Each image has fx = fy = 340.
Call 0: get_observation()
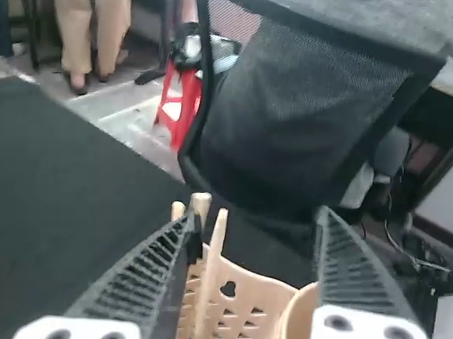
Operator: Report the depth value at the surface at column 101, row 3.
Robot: Approximately 164.7 cm.
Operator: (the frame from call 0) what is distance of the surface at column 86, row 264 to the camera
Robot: 34.2 cm.
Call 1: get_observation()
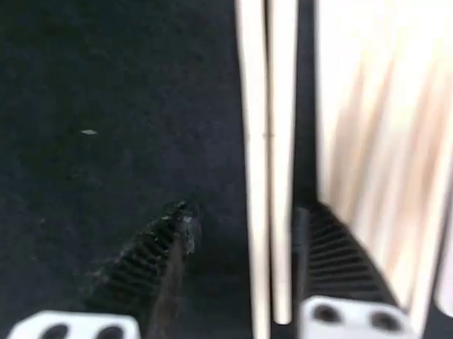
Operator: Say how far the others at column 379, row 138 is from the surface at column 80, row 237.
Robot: It comes to 10.9 cm.
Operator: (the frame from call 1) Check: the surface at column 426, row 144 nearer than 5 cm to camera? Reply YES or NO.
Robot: NO
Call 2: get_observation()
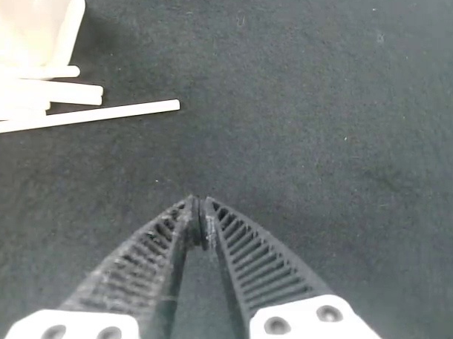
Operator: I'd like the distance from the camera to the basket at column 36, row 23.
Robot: About 15.7 cm.
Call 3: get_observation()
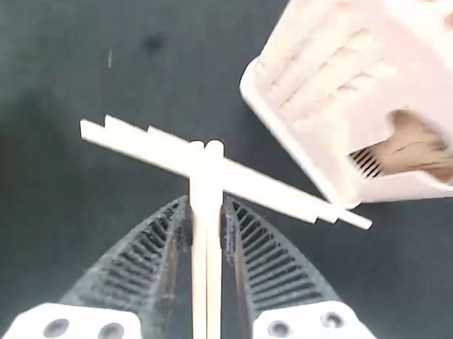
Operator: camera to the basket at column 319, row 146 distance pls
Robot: 24.0 cm.
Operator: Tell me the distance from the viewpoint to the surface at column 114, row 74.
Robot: Roughly 25.9 cm from the viewpoint.
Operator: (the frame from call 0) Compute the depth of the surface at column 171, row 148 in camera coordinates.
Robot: 161.9 cm or so.
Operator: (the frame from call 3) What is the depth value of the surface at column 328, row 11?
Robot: Around 15.6 cm.
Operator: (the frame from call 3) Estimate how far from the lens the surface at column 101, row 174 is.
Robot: Its depth is about 24.7 cm.
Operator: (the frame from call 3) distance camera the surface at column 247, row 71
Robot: Roughly 27.8 cm.
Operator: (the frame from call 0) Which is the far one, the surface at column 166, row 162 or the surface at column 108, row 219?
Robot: It's the surface at column 166, row 162.
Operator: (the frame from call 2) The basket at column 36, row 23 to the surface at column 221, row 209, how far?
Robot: Straight line: 12.5 cm.
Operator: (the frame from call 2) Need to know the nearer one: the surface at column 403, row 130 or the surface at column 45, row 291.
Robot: The surface at column 45, row 291 is the nearer one.
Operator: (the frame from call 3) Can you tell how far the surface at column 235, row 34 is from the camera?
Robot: It's roughly 28.4 cm from the lens.
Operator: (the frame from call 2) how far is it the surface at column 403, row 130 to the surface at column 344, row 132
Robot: Roughly 4.0 cm.
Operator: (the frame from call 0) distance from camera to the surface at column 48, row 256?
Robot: I'd say 34.0 cm.
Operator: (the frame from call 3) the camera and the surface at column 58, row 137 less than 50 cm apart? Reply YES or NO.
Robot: YES
